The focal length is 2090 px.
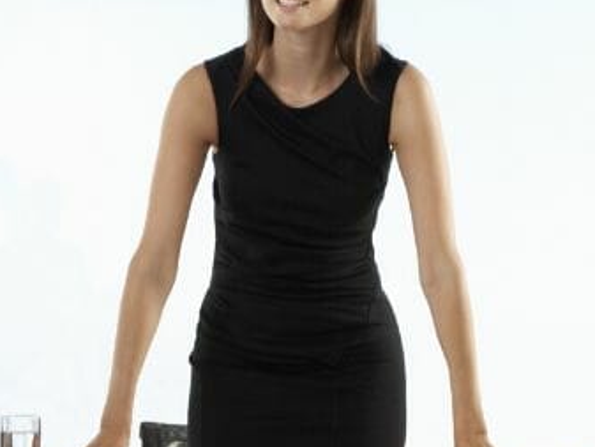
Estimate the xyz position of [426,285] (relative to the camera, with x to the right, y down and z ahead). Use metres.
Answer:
(0.22, 0.11, 3.61)

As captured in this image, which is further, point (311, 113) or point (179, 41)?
point (179, 41)

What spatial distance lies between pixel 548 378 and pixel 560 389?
44mm

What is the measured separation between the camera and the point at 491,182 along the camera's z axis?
561 cm

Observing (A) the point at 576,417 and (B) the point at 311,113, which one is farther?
(A) the point at 576,417

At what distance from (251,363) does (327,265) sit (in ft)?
0.70

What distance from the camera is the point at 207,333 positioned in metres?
3.66

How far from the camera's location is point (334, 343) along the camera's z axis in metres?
3.62

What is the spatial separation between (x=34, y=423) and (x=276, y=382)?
3.25ft

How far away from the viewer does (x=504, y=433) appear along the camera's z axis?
5.69 m

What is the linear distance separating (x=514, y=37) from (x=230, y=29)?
30.0 inches

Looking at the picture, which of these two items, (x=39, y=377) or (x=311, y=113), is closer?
(x=311, y=113)

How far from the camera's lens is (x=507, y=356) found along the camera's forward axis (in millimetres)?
5655

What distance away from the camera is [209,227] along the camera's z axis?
5.63m

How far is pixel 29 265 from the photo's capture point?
5.60m

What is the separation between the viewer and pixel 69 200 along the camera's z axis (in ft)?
18.4

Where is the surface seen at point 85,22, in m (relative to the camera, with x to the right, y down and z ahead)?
(-0.57, -0.54, 5.59)

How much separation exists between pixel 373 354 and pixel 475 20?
7.03 feet

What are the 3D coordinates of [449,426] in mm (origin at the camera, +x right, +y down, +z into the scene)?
(421, 563, 5794)

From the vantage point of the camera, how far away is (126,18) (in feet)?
18.4

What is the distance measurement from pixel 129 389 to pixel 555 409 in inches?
99.6
